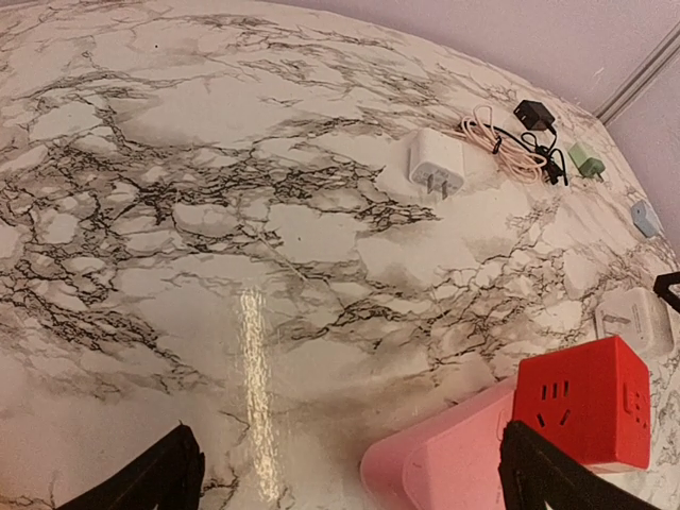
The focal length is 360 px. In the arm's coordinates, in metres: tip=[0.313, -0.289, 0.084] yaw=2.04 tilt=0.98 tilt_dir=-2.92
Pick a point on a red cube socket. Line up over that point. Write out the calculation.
Red cube socket: pixel (584, 405)
Where the gripper would land: (295, 446)
Offset right in the image ≈ 0.110 m
Offset up in the image ≈ 0.006 m
Image right, in the arm's axes = (cos(yaw), sin(yaw)) = (cos(2.04), sin(2.04)) = (-0.452, 0.892)
Image up, in the arm's axes = (-sin(yaw), cos(yaw)) = (-0.892, -0.452)
Move = offset right · image right + offset up · image up = 0.110 · (-0.452, 0.892) + 0.006 · (-0.892, -0.452) = (-0.055, 0.095) m
Target = tip + move = (0.313, -0.289) + (-0.055, 0.095) = (0.258, -0.194) m
Distance to move = √((-0.055)² + 0.095²) = 0.110 m
Lined up before moving (within 0.02 m)? 0.110 ≥ 0.02, so no
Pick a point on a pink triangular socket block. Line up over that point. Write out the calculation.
Pink triangular socket block: pixel (446, 468)
Where the gripper would land: (295, 446)
Offset right in the image ≈ 0.054 m
Offset up in the image ≈ -0.012 m
Image right, in the arm's axes = (cos(yaw), sin(yaw)) = (cos(2.04), sin(2.04)) = (-0.452, 0.892)
Image up, in the arm's axes = (-sin(yaw), cos(yaw)) = (-0.892, -0.452)
Move = offset right · image right + offset up · image up = 0.054 · (-0.452, 0.892) + (-0.012) · (-0.892, -0.452) = (-0.014, 0.054) m
Target = tip + move = (0.313, -0.289) + (-0.014, 0.054) = (0.299, -0.235) m
Distance to move = √((-0.014)² + 0.054²) = 0.056 m
Lined up before moving (within 0.02 m)? 0.056 ≥ 0.02, so no
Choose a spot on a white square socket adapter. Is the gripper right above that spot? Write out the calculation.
White square socket adapter: pixel (634, 319)
Where the gripper would land: (295, 446)
Offset right in the image ≈ 0.281 m
Offset up in the image ≈ 0.073 m
Image right, in the arm's axes = (cos(yaw), sin(yaw)) = (cos(2.04), sin(2.04)) = (-0.452, 0.892)
Image up, in the arm's axes = (-sin(yaw), cos(yaw)) = (-0.892, -0.452)
Move = offset right · image right + offset up · image up = 0.281 · (-0.452, 0.892) + 0.073 · (-0.892, -0.452) = (-0.192, 0.218) m
Target = tip + move = (0.313, -0.289) + (-0.192, 0.218) = (0.121, -0.071) m
Distance to move = √((-0.192)² + 0.218²) = 0.290 m
Lined up (within 0.02 m)? 0.290 ≥ 0.02, so no
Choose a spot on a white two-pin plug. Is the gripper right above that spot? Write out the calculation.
White two-pin plug: pixel (436, 165)
Where the gripper would land: (295, 446)
Offset right in the image ≈ 0.088 m
Offset up in the image ≈ 0.184 m
Image right, in the arm's axes = (cos(yaw), sin(yaw)) = (cos(2.04), sin(2.04)) = (-0.452, 0.892)
Image up, in the arm's axes = (-sin(yaw), cos(yaw)) = (-0.892, -0.452)
Move = offset right · image right + offset up · image up = 0.088 · (-0.452, 0.892) + 0.184 · (-0.892, -0.452) = (-0.204, -0.005) m
Target = tip + move = (0.313, -0.289) + (-0.204, -0.005) = (0.109, -0.294) m
Distance to move = √((-0.204)² + (-0.005)²) = 0.204 m
Lined up (within 0.02 m)? 0.204 ≥ 0.02, so no
